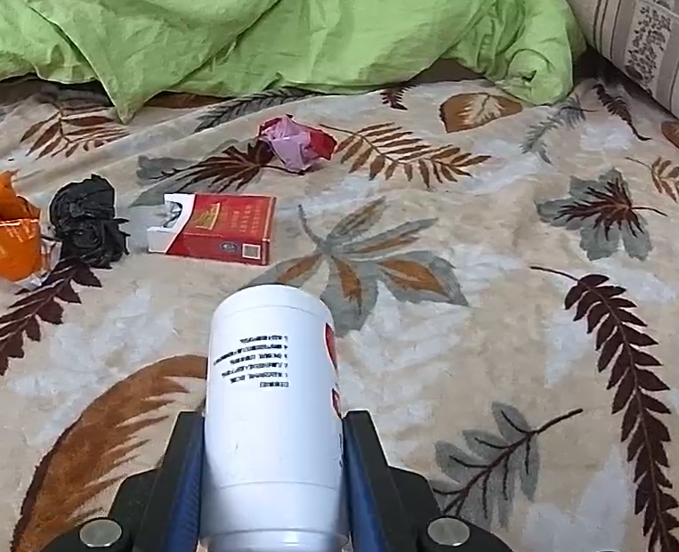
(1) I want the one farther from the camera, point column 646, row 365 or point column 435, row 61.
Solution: point column 435, row 61
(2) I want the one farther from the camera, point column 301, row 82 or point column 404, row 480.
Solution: point column 301, row 82
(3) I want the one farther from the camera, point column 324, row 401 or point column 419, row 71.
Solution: point column 419, row 71
